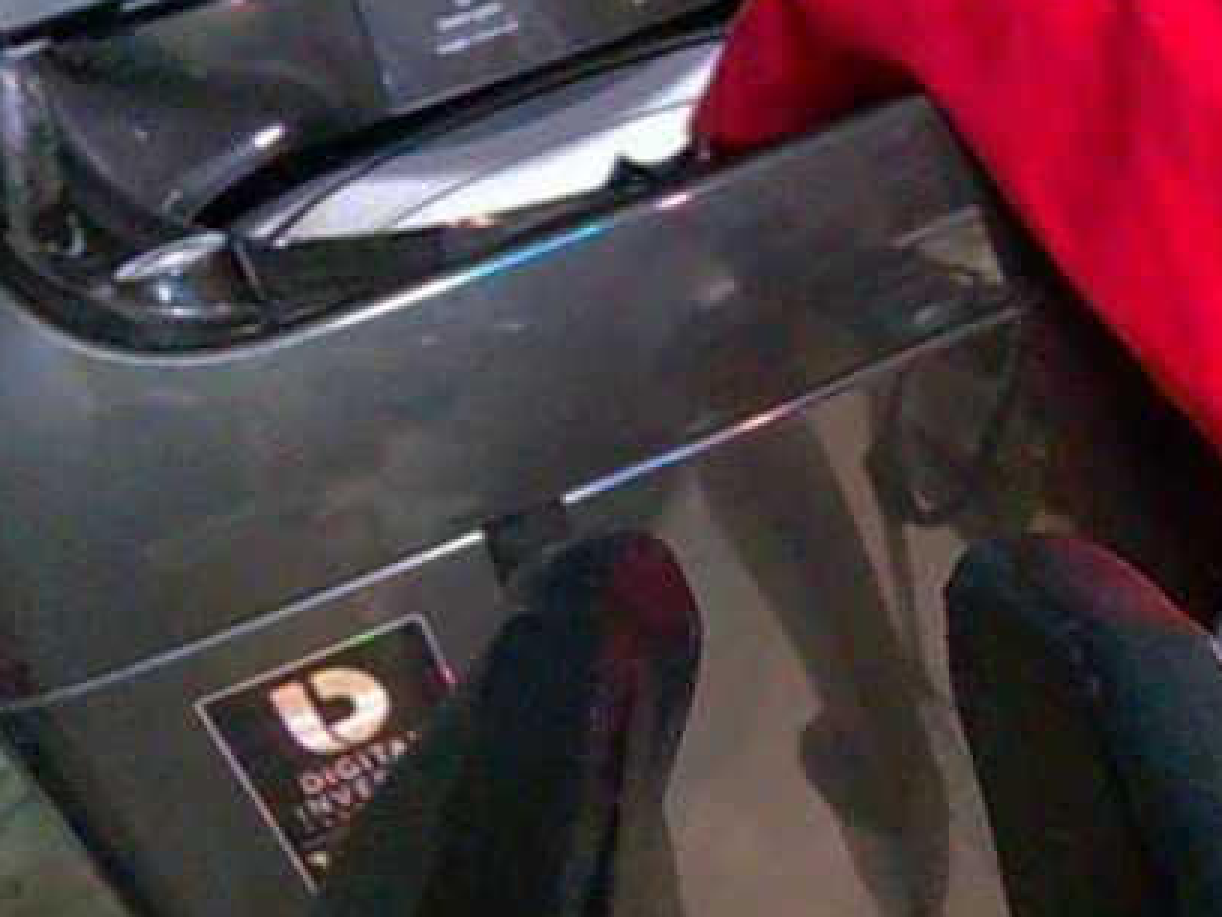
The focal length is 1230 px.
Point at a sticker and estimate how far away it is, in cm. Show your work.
Pixel: (312, 735)
Opposite edges: (252, 796), (448, 673)
Apparent size = sqrt((448 - 252)**2 + (796 - 673)**2) = 231 px
Actual size ~ 4.6 cm
Distance from the camera = focal length * actual size / apparent size = 1230 * 4.6 / 231 = 24.5 cm
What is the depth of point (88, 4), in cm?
50.3
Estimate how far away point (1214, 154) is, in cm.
25.3
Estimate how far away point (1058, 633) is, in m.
0.078
